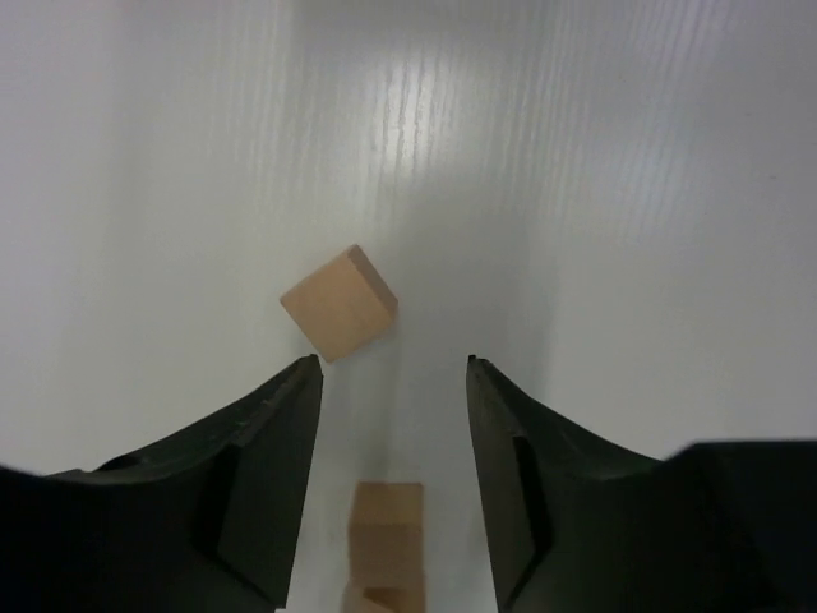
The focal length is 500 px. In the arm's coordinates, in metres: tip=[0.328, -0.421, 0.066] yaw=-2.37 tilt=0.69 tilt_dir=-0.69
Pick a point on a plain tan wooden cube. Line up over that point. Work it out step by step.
Plain tan wooden cube: pixel (345, 305)
Going straight down, the gripper lands at: (407, 327)
Offset right in the picture: about -0.019 m
Offset up in the picture: about 0.015 m
Picture right, in the arm's axes = (cos(yaw), sin(yaw)) = (cos(-2.37), sin(-2.37)) = (-0.717, -0.697)
Picture up, in the arm's axes = (-sin(yaw), cos(yaw)) = (0.697, -0.717)
Move = offset right * picture right + offset up * picture up = -0.019 * (-0.717, -0.697) + 0.015 * (0.697, -0.717) = (0.024, 0.002) m
New position = tip + move = (0.328, -0.421) + (0.024, 0.002) = (0.352, -0.419) m
Distance to move = sqrt(0.024^2 + 0.002^2) = 0.024 m
Lined up to begin with (within 0.02 m)? 0.024 >= 0.02, so no
